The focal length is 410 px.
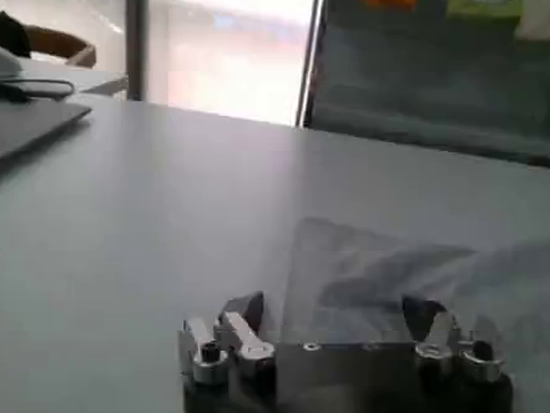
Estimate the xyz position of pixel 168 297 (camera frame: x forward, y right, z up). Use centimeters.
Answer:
(22.2, -5.5, -4.8)

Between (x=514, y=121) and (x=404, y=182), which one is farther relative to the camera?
(x=514, y=121)

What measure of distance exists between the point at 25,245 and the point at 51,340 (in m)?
0.089

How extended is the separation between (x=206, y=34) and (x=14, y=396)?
1650mm

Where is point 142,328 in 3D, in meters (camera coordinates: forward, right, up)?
(0.200, -0.062, -0.058)

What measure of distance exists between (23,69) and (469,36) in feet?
4.292

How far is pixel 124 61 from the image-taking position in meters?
1.713

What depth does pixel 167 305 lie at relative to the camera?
0.216 meters

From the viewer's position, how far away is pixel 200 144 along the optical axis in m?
0.466

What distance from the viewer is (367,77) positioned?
1.432m

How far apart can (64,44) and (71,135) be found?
4.346ft

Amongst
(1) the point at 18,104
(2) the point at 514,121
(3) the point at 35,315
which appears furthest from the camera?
(2) the point at 514,121

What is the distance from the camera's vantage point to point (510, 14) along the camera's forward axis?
98.1cm

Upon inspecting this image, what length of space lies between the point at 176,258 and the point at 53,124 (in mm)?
259

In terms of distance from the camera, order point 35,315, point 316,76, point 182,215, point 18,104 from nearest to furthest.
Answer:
point 35,315 < point 182,215 < point 18,104 < point 316,76

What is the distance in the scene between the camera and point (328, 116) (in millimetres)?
1122

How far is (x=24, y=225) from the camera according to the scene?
0.274m

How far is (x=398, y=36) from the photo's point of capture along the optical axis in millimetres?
1370

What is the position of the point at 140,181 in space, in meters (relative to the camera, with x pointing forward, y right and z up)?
(0.354, -0.111, 0.021)

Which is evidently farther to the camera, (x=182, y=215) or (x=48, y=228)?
(x=182, y=215)

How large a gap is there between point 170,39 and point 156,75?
15.6cm

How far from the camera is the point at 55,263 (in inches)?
9.47
